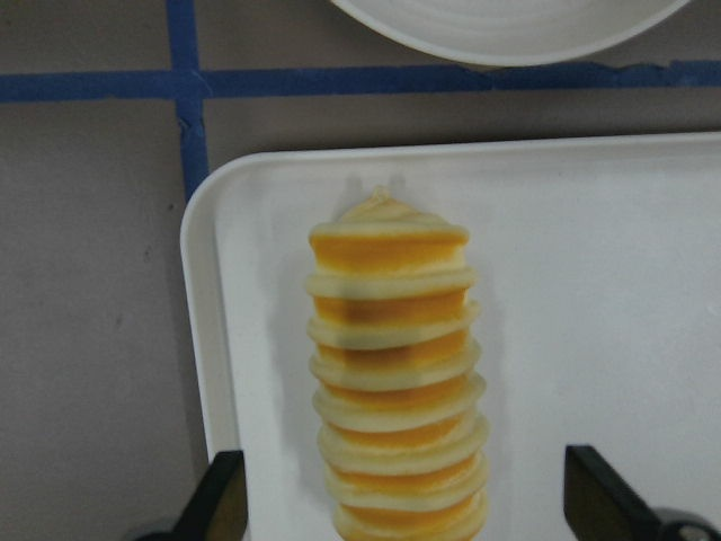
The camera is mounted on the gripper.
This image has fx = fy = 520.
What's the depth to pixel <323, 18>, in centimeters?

Around 19.1 cm.

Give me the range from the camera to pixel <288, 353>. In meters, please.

Around 0.221 m.

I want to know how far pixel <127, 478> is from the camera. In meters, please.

Around 0.234 m.

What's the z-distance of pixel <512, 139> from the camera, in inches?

Around 8.1 in.

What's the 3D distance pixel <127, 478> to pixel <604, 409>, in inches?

Around 8.5 in.

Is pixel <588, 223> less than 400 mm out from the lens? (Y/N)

Y.

